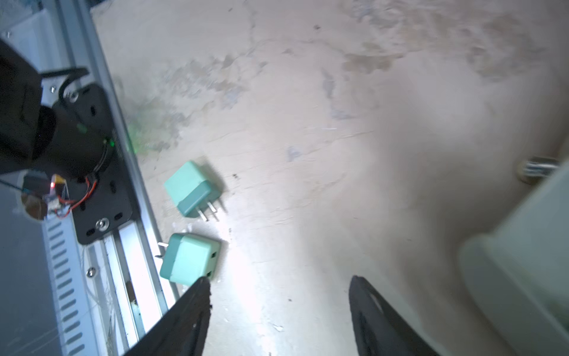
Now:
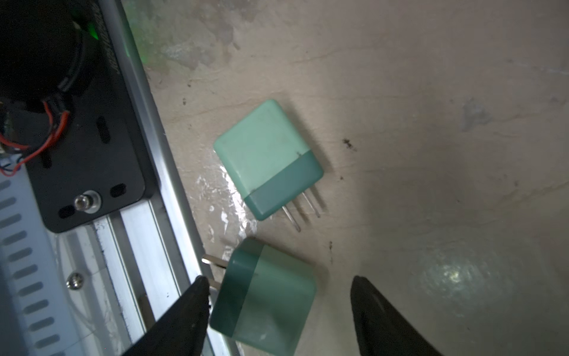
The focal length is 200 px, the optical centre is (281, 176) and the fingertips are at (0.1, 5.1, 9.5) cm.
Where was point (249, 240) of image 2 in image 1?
[185, 233]
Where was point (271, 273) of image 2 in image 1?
[189, 242]
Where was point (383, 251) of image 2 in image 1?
[257, 228]
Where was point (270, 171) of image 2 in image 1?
[187, 192]
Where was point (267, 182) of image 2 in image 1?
[185, 197]
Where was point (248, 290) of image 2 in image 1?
[177, 252]
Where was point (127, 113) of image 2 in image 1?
[125, 177]
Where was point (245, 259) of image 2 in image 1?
[176, 237]
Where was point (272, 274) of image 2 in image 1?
[189, 243]
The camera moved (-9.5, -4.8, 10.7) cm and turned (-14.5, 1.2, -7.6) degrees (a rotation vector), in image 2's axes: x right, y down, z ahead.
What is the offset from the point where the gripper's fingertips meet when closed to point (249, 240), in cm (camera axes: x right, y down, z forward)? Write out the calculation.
In image 1: (185, 233)
Lens distortion: small
Corrected for the turn = (185, 233) rotated by (14.5, -1.2, 7.6) degrees = (180, 168)
Disparity in y = 168 - 240 = -72 px
Pixels from centre = 168 - 176 = -8 px
Depth = (focal length · move down - pixels from centre · move ahead) / disparity = (200 · (-4.8) - (-8) · 10.7) / (-72) = (-960 - (-85.6)) / (-72) = -874.4 / (-72) = 12.1 cm
Right of the camera ≈ -1.9 cm
Down from the camera ≈ 3.6 cm
From the fingertips = (right, down, depth) - fingertips = (-1.9, 3.6, 12.1) - (0.1, 5.1, 9.5) = (-2.0, -1.5, 2.6) cm
Between the fingers? no
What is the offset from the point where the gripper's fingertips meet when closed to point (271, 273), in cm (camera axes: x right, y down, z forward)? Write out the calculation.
In image 1: (189, 242)
Lens distortion: small
Corrected for the turn = (189, 242) rotated by (14.5, -1.2, 7.6) degrees = (183, 177)
Disparity in y = 177 - 273 = -96 px
Pixels from centre = 177 - 176 = 1 px
Depth = (focal length · move down - pixels from centre · move ahead) / disparity = (200 · (-4.8) - 1 · 10.7) / (-96) = (-960 - 10.7) / (-96) = -970.7 / (-96) = 10.1 cm
Right of the camera ≈ -0.5 cm
Down from the camera ≈ 4.6 cm
From the fingertips = (right, down, depth) - fingertips = (-0.5, 4.6, 10.1) - (0.1, 5.1, 9.5) = (-0.6, -0.5, 0.6) cm
Between the fingers? maybe
